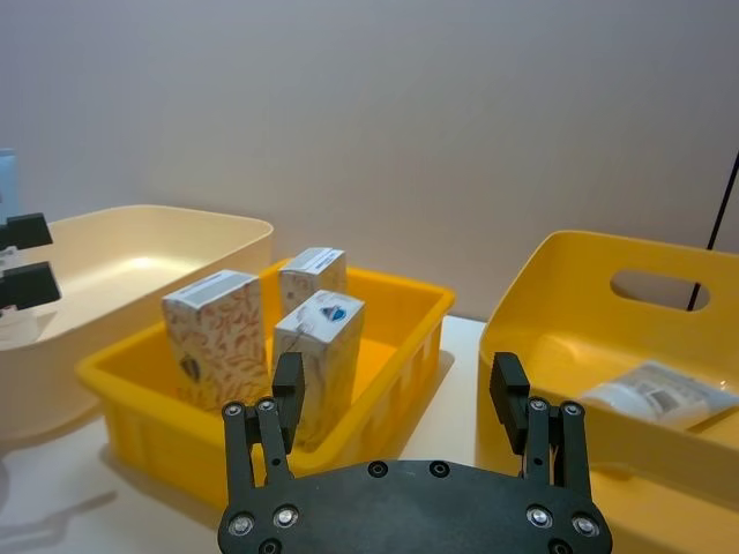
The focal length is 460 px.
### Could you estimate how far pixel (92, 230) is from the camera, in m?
0.57 m

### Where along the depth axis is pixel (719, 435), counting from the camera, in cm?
34 cm

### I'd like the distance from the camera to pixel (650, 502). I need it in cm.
30 cm

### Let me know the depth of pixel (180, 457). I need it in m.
0.26 m

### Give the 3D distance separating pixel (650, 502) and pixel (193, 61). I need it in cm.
61 cm

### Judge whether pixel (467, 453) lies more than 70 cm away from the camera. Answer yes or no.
No

